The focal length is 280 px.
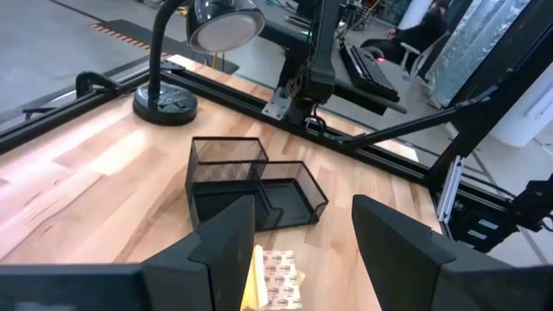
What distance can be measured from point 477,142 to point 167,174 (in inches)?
24.81

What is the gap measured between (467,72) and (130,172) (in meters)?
4.499

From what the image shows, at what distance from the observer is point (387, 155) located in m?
0.699

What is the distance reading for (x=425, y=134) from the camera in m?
3.101

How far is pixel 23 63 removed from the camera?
6.697ft

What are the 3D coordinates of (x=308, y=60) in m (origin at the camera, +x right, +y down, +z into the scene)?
(0.064, -0.207, 0.595)

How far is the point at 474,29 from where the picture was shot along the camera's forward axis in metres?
3.814

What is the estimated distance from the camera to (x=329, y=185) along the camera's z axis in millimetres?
570

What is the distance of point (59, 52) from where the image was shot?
2.295 meters

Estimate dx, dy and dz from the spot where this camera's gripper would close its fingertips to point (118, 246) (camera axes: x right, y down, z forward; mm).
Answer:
(-209, 91, 235)

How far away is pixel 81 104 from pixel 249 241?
0.551m

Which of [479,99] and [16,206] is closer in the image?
[16,206]

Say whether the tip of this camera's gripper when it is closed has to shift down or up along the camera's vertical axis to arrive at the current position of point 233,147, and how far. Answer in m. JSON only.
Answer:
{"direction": "up", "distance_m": 0.035}

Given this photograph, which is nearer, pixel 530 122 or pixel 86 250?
pixel 86 250

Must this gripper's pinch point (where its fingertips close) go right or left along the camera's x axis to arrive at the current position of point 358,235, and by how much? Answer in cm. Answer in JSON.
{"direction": "right", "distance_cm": 1.8}

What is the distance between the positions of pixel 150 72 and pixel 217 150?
11.05 inches

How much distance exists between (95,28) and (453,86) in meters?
4.504

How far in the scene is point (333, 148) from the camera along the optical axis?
0.677 meters

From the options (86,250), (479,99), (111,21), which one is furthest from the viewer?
(111,21)

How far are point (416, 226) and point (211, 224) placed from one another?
0.058 meters

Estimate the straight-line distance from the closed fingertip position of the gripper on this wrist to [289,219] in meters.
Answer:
0.360

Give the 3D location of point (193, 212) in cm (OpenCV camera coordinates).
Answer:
(-12.3, 7.7, 40.0)

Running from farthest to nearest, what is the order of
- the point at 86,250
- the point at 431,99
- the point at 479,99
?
the point at 431,99 → the point at 479,99 → the point at 86,250

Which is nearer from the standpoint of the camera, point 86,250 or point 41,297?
point 41,297

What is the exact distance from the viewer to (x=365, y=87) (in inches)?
35.24

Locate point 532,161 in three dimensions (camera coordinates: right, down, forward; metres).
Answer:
(3.275, 0.038, 3.570)

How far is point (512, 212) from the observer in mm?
672
